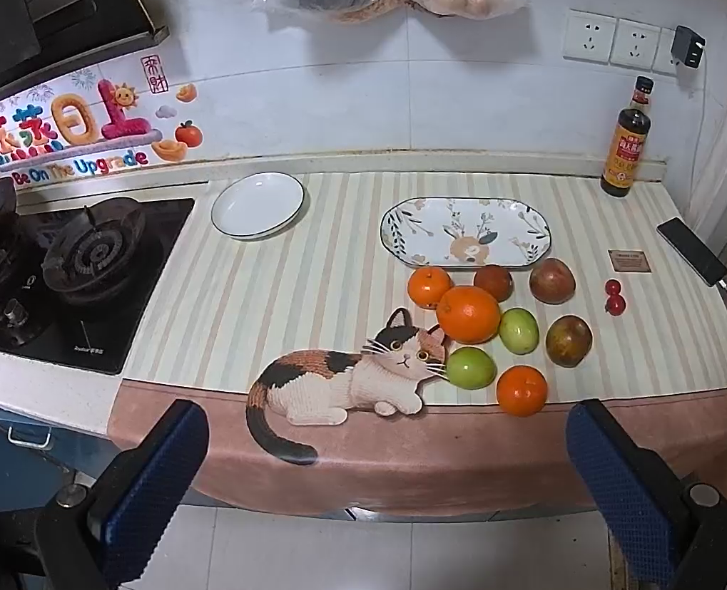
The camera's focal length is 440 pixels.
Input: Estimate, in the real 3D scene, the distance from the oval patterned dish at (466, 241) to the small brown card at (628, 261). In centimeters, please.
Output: Best guess: 28.4 centimeters.
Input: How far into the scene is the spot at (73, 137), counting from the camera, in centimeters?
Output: Close to 78.4 centimeters.
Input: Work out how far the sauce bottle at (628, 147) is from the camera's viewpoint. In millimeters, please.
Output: It's 641 millimeters away.
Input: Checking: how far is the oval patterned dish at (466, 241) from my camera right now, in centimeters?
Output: 68.2 centimeters from the camera.
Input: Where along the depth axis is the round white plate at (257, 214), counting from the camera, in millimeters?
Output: 767 millimeters from the camera.
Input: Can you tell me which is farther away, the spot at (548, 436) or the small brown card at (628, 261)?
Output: The small brown card at (628, 261) is deeper.
